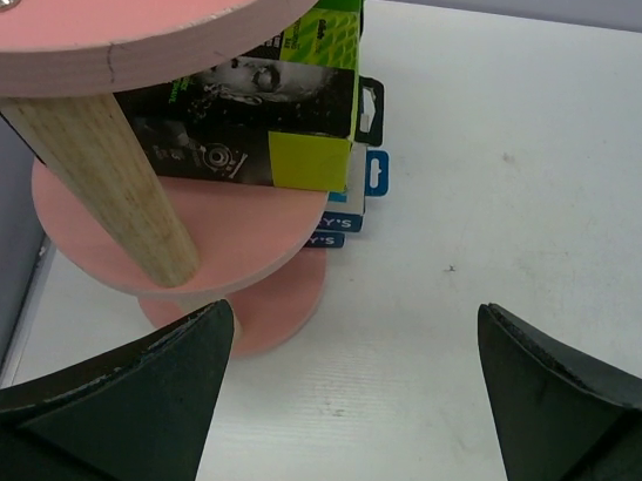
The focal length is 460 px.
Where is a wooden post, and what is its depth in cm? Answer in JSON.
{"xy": [83, 137], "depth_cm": 13.9}
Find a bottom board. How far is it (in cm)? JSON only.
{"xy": [274, 307], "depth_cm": 42.8}
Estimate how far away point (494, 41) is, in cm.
64.6
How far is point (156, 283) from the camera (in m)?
0.246
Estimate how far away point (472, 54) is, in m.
0.630
